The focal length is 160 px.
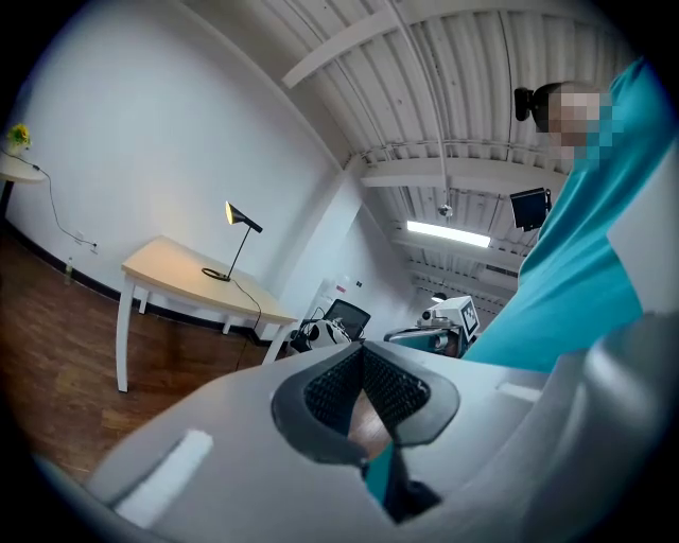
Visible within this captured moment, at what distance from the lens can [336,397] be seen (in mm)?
77

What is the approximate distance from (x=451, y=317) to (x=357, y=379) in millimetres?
263

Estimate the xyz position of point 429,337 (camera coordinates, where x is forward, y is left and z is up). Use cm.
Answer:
(23.9, -14.8, -11.7)

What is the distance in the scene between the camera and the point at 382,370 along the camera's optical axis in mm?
81

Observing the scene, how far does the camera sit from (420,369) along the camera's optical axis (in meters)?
0.064

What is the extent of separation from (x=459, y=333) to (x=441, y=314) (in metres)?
0.051

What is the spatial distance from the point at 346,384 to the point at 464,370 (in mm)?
66

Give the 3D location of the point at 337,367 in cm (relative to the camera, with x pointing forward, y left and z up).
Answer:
(8.0, 0.2, -5.5)

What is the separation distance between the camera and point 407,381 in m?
0.062

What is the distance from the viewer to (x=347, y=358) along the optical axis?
0.087m

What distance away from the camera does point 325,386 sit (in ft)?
0.231

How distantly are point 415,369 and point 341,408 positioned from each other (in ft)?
0.174

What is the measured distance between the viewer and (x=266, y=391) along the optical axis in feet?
0.181

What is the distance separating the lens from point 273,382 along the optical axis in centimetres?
6.2
